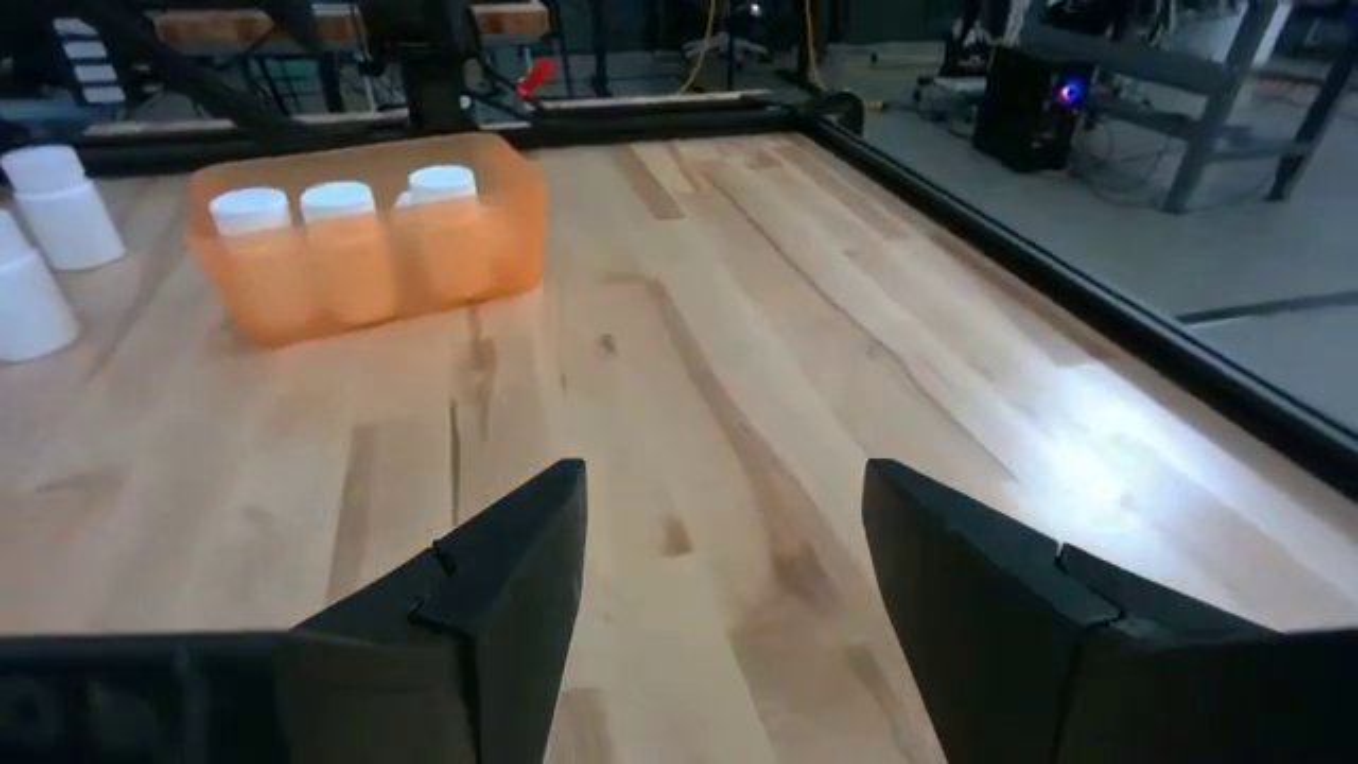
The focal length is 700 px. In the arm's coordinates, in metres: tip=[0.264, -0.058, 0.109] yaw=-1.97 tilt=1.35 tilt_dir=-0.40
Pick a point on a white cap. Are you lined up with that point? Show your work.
White cap: at (247, 211)
Spot straight below the gripper: below the image
Offset right in the image ~ -0.228 m
Offset up in the image ~ 0.259 m
Image right, in the arm's axes = (cos(yaw), sin(yaw)) = (cos(-1.97), sin(-1.97)) = (-0.389, -0.921)
Image up, in the arm's axes = (-sin(yaw), cos(yaw)) = (0.921, -0.389)
Move = offset right * image right + offset up * image up = -0.228 * (-0.389, -0.921) + 0.259 * (0.921, -0.389) = (0.327, 0.109) m
Goal = tip + move = (0.264, -0.058) + (0.327, 0.109) = (0.591, 0.051) m
Distance to move = sqrt(0.327**2 + 0.109**2) = 0.345 m
Lined up (within 0.02 m)? 0.345 >= 0.02, so no
